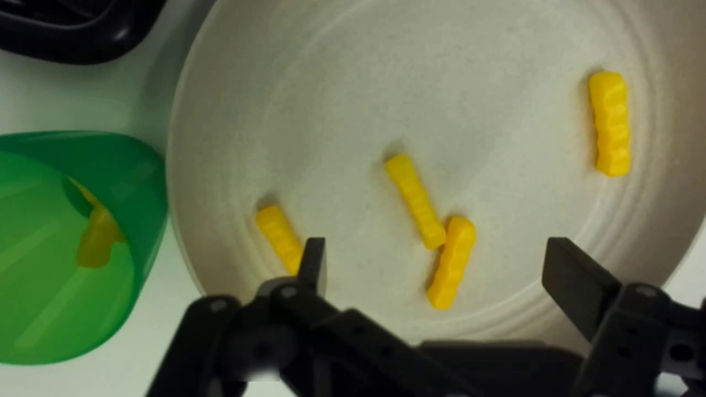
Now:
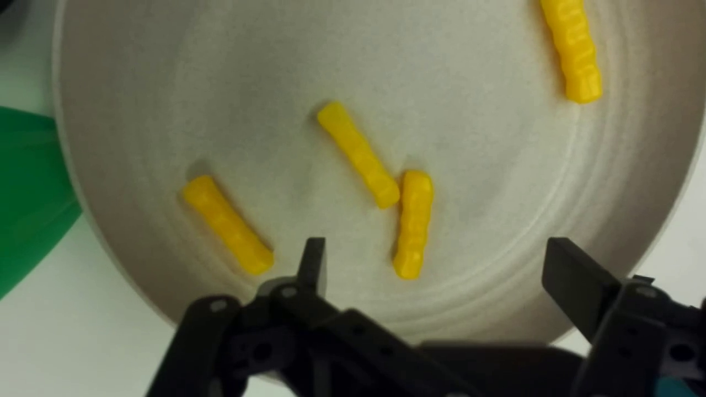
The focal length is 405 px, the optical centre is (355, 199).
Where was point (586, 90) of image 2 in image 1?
[615, 166]
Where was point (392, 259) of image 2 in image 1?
[427, 290]
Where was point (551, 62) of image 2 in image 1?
[589, 138]
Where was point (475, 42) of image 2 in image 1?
[528, 114]
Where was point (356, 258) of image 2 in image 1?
[395, 286]
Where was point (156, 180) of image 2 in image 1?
[231, 206]
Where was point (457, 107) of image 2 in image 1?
[504, 166]
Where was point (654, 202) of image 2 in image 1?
[658, 265]
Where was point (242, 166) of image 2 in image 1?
[308, 200]
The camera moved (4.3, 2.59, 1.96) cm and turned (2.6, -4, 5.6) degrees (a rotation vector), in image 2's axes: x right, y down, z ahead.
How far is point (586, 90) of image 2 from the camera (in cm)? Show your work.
Same point in image 1: (615, 166)
Lens distortion: small
With the camera's turn undone = (615, 166) rotated by (-2.6, 4, -5.6) degrees = (652, 156)
Shift in x = 652 - 586 = 66 px
Pixels from centre = 652 - 355 = 297 px
Depth = (focal length * move right - pixels from centre * move ahead) / shift = (405 * 4.3 - 297 * 1.96) / 66 = (1741.5 - 582.12) / 66 = 1159.38 / 66 = 17.6 cm
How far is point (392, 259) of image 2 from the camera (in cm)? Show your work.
Same point in image 1: (427, 290)
Lens distortion: small
With the camera's turn undone = (427, 290) rotated by (-2.6, 4, -5.6) degrees = (467, 302)
Shift in x = 467 - 392 = 75 px
Pixels from centre = 467 - 355 = 112 px
Depth = (focal length * move right - pixels from centre * move ahead) / shift = (405 * 4.3 - 112 * 1.96) / 75 = (1741.5 - 219.52) / 75 = 1521.98 / 75 = 20.3 cm
